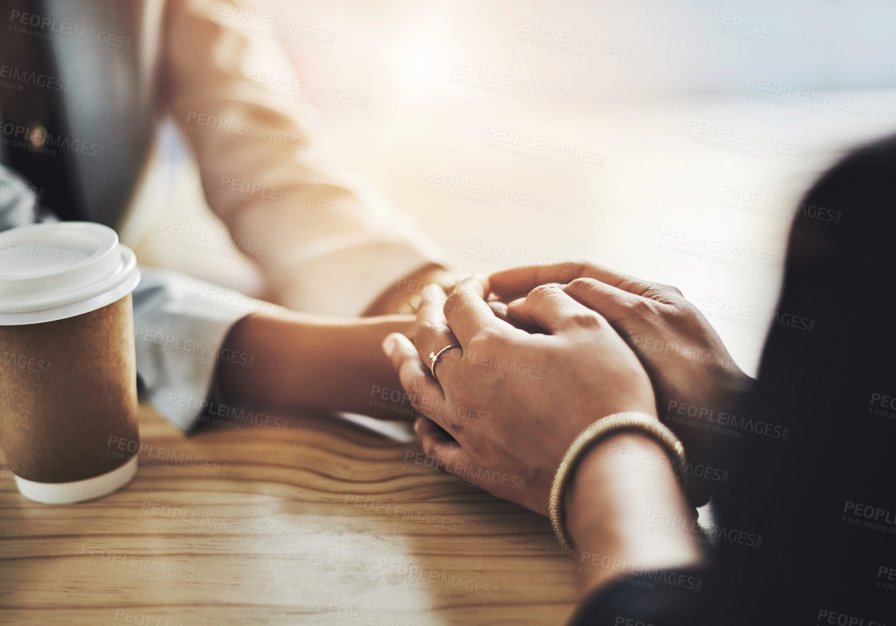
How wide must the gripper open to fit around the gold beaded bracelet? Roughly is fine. 65 mm.
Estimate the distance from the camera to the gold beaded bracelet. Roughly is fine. 377 mm.
